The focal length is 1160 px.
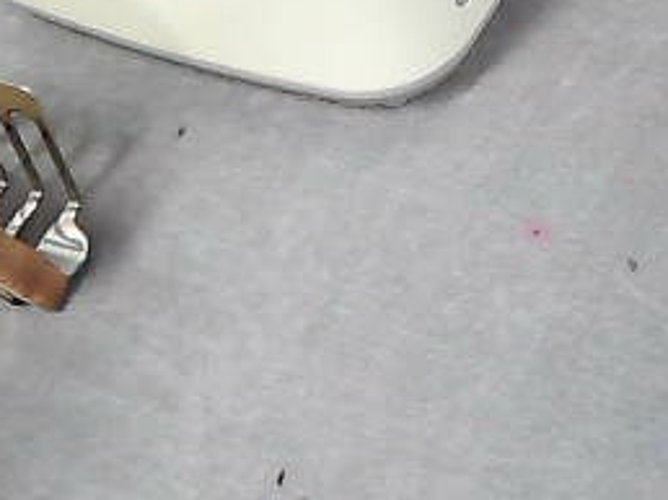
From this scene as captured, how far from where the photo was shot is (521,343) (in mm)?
421

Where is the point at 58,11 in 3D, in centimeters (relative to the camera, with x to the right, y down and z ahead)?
(-12.2, -10.6, 51.9)

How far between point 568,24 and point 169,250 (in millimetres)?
188

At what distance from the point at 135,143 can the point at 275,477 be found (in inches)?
6.69

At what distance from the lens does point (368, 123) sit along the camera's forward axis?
0.48 metres

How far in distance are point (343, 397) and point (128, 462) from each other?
0.275 ft

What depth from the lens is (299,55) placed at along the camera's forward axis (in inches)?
18.07

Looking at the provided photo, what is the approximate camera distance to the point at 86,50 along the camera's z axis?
538mm

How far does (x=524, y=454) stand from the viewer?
0.40 meters

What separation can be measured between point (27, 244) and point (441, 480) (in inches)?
7.11

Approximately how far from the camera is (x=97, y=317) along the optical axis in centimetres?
46.4

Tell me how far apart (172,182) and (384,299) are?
0.362 feet

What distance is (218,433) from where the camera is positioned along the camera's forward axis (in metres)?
0.43

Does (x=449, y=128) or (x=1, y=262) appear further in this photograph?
(x=449, y=128)

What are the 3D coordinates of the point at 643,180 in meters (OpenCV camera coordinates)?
(0.116, -0.026, 0.446)

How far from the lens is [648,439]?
15.53 inches

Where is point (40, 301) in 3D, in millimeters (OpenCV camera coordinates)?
(-117, 21, 458)

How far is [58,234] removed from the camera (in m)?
0.48

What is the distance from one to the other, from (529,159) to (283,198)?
9.8 cm
